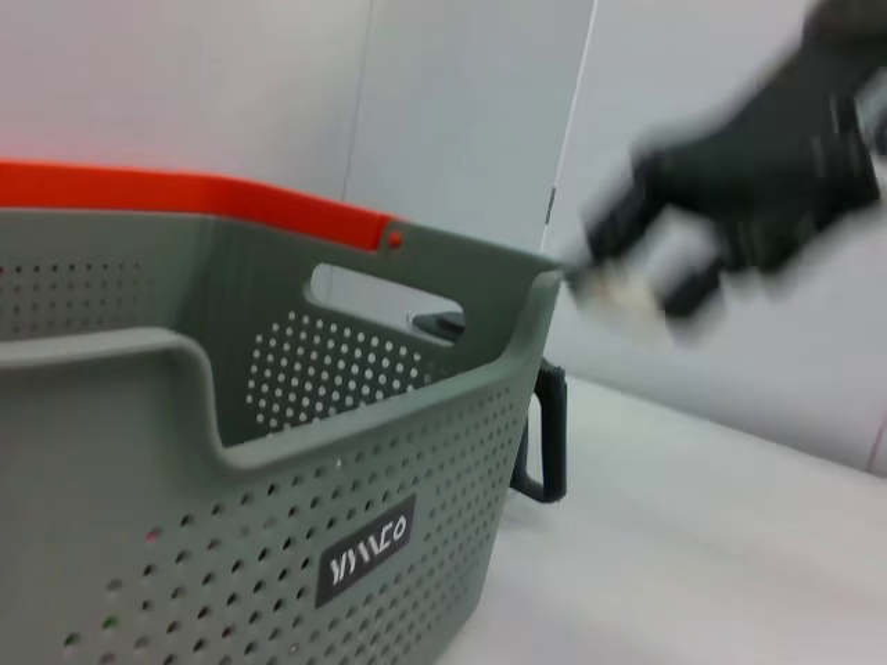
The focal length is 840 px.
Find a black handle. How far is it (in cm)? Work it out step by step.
Pixel: (549, 491)
Endpoints: (534, 499), (565, 381)
Size in pixels = √((565 - 534)² + (499 - 381)²) = 122 px
Actual size ≈ 8.4 cm
Depth = focal length × actual size / size in pixels = 840 × 8.4 / 122 = 57.8 cm
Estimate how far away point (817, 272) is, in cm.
85.5
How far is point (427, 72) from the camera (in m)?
0.704
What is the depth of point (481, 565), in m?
0.427
